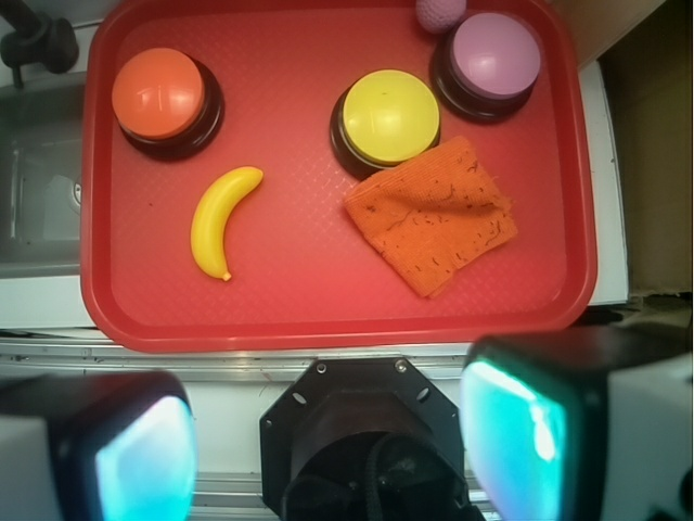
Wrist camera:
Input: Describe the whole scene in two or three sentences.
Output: A red tray holds three round buttons with dark bases, in orange, yellow and purple, along with a toy banana, a folded orange cloth and a small purple ball. The tray rests on a white surface beside a grey sink with a black tap. At the bottom of the view are a black mount and two gripper fingers with glowing blue-green surfaces.
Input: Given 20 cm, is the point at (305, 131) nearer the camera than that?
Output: nope
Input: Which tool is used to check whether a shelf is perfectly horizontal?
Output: A spirit level
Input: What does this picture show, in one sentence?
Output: It shows a gripper's view of a red tray carrying colourful round buttons, a yellow toy banana, an orange cloth and a purple ball next to a sink.
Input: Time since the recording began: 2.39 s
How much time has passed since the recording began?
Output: 2.39 seconds have passed.
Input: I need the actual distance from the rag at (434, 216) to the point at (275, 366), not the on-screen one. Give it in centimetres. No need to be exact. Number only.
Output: 20
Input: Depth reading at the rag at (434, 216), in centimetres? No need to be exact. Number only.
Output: 32
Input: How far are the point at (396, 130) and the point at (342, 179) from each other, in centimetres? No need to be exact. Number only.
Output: 6
